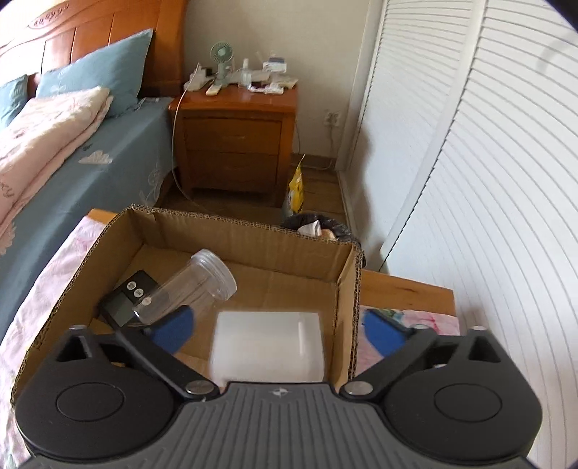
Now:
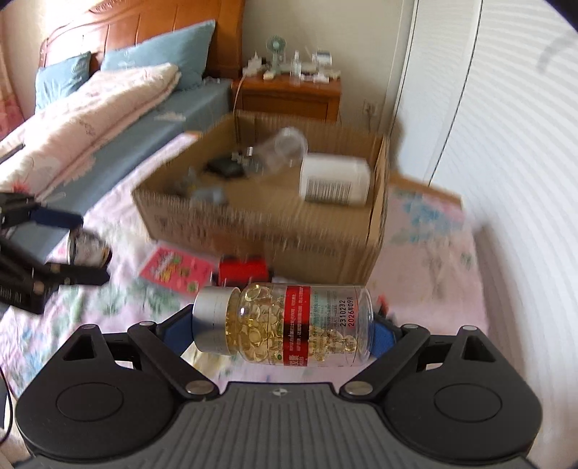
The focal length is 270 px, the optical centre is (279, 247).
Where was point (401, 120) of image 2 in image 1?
[367, 132]
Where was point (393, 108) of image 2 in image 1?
[358, 116]
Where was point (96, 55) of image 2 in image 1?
[33, 77]
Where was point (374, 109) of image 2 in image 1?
[337, 118]
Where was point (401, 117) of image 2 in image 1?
[367, 128]
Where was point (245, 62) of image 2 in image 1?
[187, 76]
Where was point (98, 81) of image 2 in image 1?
[28, 114]
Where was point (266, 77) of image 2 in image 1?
[209, 93]
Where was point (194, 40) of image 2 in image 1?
[128, 55]
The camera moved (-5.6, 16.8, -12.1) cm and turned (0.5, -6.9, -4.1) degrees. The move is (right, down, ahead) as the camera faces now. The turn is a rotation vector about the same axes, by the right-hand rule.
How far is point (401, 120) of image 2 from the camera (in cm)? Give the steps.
Same point in image 1: (367, 132)
Lens distortion: too large to triangulate
Depth by eye ≈ 113.4 cm
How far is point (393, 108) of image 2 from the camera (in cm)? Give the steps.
Same point in image 1: (358, 116)
Lens distortion: too large to triangulate
Depth by eye ≈ 125.2 cm
